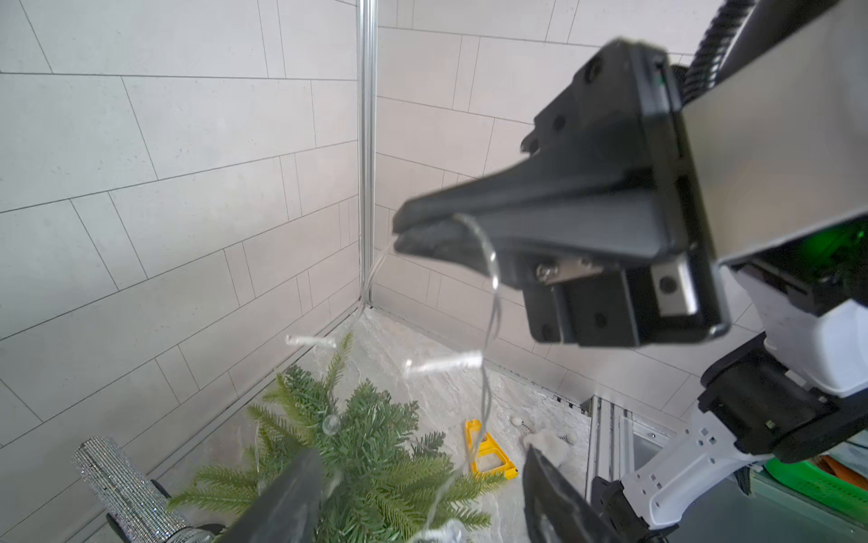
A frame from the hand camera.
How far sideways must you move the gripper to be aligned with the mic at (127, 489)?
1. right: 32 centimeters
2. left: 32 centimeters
2. left: 32 centimeters
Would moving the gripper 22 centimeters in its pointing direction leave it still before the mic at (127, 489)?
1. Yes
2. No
2. No
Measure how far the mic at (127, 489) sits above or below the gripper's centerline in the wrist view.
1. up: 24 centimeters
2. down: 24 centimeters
2. down: 24 centimeters
